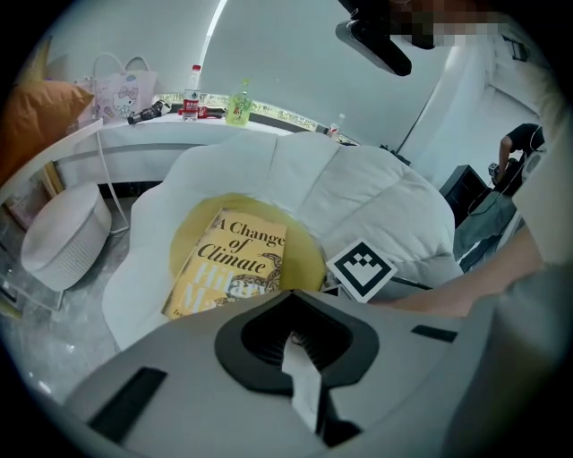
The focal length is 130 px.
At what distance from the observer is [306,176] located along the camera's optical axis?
452 millimetres

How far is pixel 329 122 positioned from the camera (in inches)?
29.36

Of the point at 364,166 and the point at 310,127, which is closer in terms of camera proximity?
the point at 364,166

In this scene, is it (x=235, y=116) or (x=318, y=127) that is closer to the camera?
(x=235, y=116)

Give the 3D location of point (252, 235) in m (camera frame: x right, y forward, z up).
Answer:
(-0.078, 0.278, -0.020)

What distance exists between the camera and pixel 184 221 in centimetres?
28.0

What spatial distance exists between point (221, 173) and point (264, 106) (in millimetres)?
539

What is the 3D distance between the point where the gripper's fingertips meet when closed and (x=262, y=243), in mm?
175

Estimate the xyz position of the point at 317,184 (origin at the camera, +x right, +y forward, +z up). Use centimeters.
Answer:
(9.7, 44.5, 14.2)

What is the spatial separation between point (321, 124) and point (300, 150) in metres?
0.520

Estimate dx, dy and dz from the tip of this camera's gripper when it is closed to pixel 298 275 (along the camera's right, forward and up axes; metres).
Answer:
(0.014, 0.181, -0.057)

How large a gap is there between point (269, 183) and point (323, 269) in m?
0.333

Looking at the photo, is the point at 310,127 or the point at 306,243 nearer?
the point at 306,243

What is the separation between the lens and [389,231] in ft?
0.976

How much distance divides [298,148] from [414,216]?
42.1 centimetres

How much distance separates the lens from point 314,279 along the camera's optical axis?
29.8cm

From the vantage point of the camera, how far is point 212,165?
381 mm

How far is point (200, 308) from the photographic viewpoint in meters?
0.154

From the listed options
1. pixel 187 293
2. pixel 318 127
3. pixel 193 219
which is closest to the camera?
pixel 187 293

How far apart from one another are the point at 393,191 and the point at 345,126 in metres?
0.768

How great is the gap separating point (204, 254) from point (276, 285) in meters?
0.137

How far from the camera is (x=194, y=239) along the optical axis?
250 millimetres

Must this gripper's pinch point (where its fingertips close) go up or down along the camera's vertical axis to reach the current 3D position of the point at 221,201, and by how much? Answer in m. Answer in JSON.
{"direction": "up", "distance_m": 0.124}

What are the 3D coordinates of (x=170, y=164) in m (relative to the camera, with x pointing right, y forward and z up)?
(-0.549, 0.474, 0.288)

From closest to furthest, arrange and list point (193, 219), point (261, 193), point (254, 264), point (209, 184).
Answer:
1. point (254, 264)
2. point (193, 219)
3. point (209, 184)
4. point (261, 193)

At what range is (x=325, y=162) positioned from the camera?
443 millimetres

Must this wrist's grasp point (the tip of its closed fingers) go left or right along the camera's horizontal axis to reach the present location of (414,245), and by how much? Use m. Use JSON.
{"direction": "right", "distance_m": 0.296}
